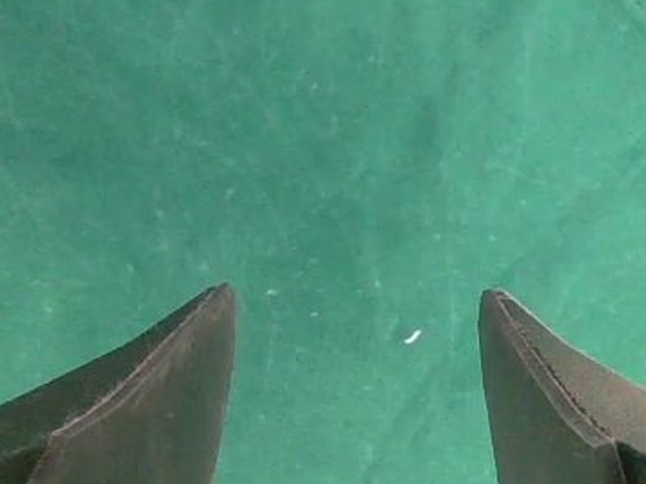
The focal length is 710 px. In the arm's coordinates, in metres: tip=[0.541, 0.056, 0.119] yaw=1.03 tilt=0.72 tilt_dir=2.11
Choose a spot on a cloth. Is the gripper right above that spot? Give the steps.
Cloth: at (160, 36)
Where the gripper would land: (258, 206)
Gap right in the picture ≈ -0.027 m
Gap up in the picture ≈ 0.054 m
Picture right, in the arm's axes = (cos(yaw), sin(yaw)) = (cos(1.03), sin(1.03)) = (0.515, 0.857)
Picture up, in the arm's axes = (-sin(yaw), cos(yaw)) = (-0.857, 0.515)
Move = gap right · picture right + gap up · picture up = -0.027 · (0.515, 0.857) + 0.054 · (-0.857, 0.515) = (-0.060, 0.005) m
New position = tip + move = (0.541, 0.056) + (-0.060, 0.005) = (0.481, 0.061) m
Distance to move = √((-0.060)² + 0.005²) = 0.060 m
Lined up (within 0.02 m)? 0.060 ≥ 0.02, so no
